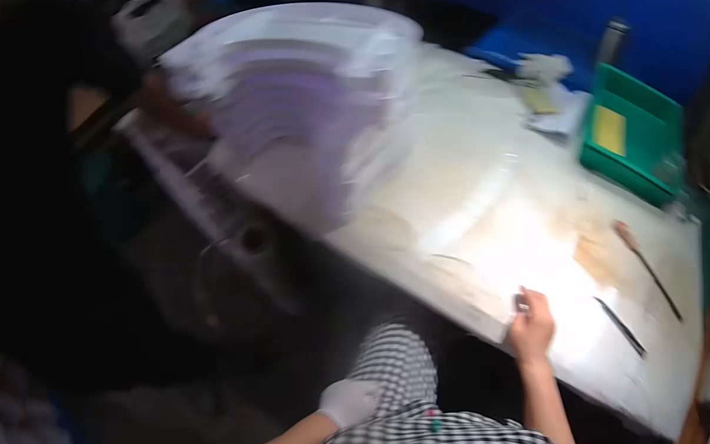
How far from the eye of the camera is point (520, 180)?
0.696 m

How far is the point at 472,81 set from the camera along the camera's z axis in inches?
33.98

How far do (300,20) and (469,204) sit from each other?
0.466 meters

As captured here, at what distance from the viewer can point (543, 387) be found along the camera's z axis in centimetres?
43.1

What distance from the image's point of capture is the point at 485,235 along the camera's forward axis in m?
0.632

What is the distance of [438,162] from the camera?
0.715 metres

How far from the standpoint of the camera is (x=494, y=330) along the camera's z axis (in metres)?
0.549

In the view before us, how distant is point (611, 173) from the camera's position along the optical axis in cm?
68.0

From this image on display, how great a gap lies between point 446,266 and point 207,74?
507 millimetres

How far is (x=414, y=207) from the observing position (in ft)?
2.198

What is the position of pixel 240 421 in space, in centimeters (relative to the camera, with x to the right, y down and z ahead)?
(-44.7, 76.7, 119.9)

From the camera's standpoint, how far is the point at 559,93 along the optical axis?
791 mm

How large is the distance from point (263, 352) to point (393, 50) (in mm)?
1192

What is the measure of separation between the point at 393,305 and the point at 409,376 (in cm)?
95.5

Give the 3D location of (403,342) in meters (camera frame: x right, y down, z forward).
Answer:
(0.086, 0.216, 0.624)

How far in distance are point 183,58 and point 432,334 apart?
1.625 metres

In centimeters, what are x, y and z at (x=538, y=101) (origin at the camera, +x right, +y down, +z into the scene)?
(45.0, -29.9, 77.8)

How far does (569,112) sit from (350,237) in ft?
2.044
